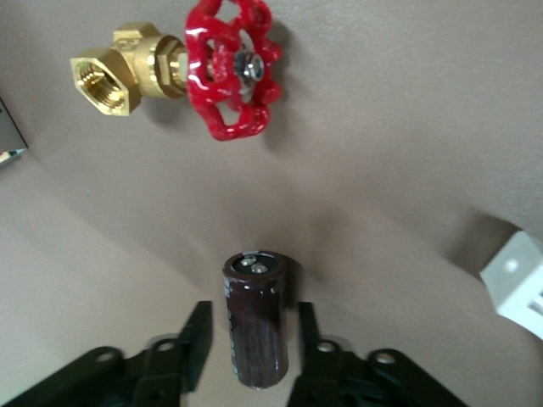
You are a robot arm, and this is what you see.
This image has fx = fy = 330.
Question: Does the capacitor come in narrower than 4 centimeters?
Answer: Yes.

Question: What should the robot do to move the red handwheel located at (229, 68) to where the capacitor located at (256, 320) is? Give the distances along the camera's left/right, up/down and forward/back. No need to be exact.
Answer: 1 centimeter to the right; 9 centimeters down; 5 centimeters forward.

